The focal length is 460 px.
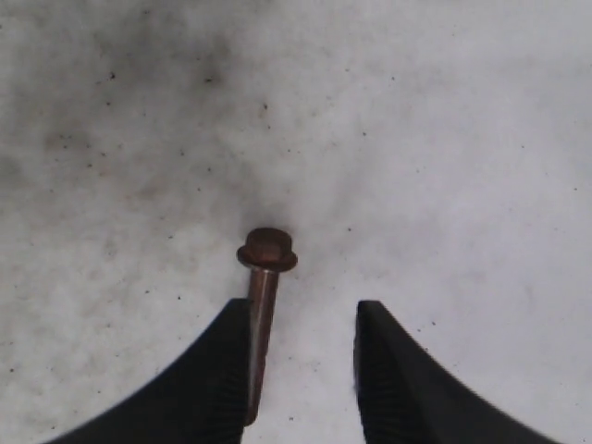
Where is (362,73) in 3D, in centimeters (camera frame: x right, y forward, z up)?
(2.2, 15.6, 4.4)

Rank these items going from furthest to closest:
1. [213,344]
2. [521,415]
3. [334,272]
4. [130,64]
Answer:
[521,415]
[334,272]
[130,64]
[213,344]

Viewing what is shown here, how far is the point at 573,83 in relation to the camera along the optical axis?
0.172 meters

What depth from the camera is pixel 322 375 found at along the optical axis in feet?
0.599

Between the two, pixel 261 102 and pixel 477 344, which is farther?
pixel 477 344

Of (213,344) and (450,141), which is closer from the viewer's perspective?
(213,344)

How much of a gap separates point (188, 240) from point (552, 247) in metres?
0.145

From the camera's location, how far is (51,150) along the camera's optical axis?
0.470 feet

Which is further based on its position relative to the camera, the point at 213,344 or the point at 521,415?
the point at 521,415

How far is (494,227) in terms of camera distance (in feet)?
0.593

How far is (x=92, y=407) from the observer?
0.548 ft

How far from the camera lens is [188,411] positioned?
68 millimetres

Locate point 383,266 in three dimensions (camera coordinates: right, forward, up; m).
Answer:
(0.033, 0.176, -0.025)

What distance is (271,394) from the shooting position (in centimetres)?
18.0

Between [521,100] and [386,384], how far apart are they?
0.130m

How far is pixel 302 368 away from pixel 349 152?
8.7 centimetres

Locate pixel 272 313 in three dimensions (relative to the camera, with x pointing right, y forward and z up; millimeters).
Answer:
(-9, 164, -40)

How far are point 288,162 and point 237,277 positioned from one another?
0.046 metres

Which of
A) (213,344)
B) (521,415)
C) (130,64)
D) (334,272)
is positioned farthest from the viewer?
(521,415)

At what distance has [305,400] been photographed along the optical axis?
18.4cm

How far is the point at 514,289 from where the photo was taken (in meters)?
0.190

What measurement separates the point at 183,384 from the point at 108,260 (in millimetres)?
91
